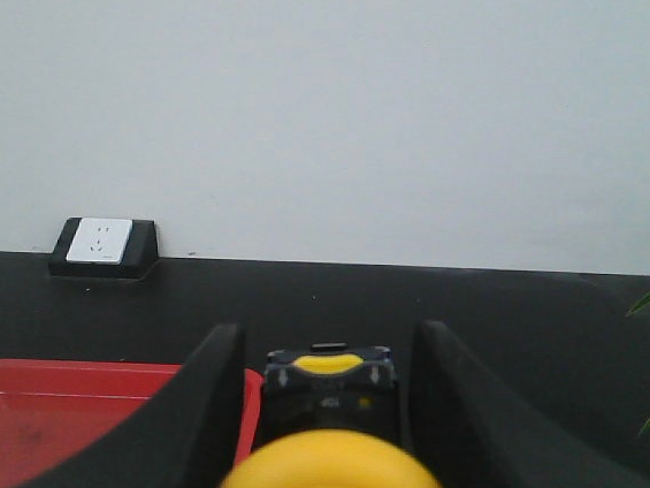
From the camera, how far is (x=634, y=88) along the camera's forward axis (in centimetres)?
83.8

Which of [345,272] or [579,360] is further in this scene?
[345,272]

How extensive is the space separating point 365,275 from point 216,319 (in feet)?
0.852

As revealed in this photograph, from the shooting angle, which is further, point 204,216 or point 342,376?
point 204,216

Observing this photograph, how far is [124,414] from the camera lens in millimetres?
612

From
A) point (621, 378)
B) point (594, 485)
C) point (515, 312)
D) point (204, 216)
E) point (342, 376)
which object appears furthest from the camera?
point (204, 216)

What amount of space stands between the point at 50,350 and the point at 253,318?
25.9 centimetres

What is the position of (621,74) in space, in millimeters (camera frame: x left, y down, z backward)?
(-435, -250, -830)

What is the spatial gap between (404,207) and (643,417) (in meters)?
0.455

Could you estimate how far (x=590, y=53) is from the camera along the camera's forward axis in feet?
2.684

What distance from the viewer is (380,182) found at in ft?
3.044

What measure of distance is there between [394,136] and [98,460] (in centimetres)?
85.6

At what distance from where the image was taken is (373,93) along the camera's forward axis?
0.861 metres

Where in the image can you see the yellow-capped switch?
(329, 426)

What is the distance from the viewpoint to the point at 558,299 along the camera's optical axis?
0.868 meters

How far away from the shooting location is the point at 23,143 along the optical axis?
3.076 ft

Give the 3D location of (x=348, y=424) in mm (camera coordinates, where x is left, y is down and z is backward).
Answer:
(-4, 33, -105)

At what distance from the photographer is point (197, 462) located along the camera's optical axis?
8.0 cm
